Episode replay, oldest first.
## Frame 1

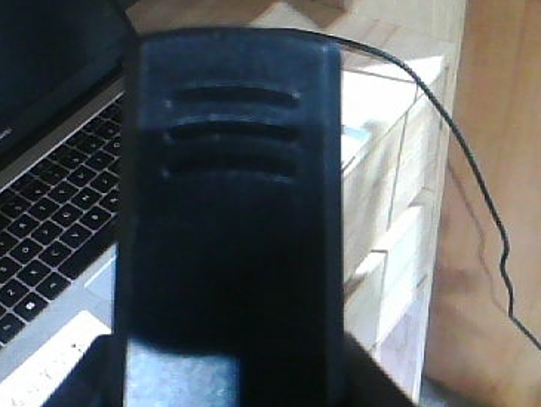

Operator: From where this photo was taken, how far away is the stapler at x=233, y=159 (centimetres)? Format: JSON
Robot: {"result_cm": 10.8}
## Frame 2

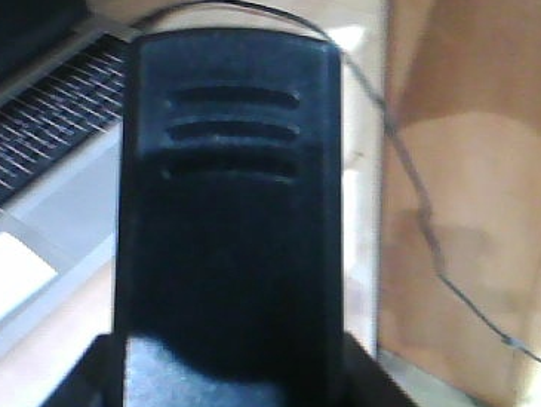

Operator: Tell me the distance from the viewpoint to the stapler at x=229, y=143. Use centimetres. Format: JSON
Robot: {"result_cm": 10.9}
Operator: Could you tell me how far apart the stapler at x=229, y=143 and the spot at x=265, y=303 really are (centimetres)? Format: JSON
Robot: {"result_cm": 2.4}
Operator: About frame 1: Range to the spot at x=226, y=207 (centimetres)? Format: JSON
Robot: {"result_cm": 10.7}
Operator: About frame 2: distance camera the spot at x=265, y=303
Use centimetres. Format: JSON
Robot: {"result_cm": 10.6}
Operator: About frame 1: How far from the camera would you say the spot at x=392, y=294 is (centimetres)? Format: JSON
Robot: {"result_cm": 78.4}
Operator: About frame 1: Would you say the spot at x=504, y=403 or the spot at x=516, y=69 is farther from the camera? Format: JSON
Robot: {"result": "spot at x=504, y=403"}
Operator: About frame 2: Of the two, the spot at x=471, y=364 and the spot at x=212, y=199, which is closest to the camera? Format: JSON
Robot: {"result": "spot at x=212, y=199"}
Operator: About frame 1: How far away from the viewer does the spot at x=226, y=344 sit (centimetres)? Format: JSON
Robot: {"result_cm": 10.3}
